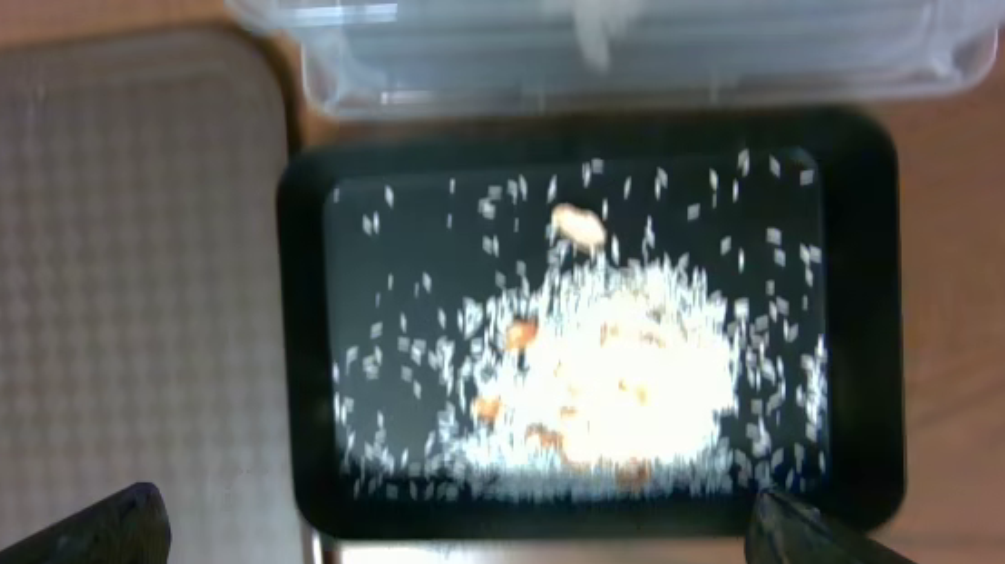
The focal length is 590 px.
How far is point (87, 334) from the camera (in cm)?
32.3
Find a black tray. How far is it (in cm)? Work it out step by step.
Pixel: (824, 142)
Endpoints: (287, 343), (900, 317)
Apparent span = sqrt((900 - 287)^2 + (343 - 317)^2) = 614 px
Physical span ≈ 27.4 cm
Distance from the camera = focal length * physical span / apparent span = 590 * 27.4 / 614 = 26.3 cm
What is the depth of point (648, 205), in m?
0.29
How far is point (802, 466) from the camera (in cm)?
29.2
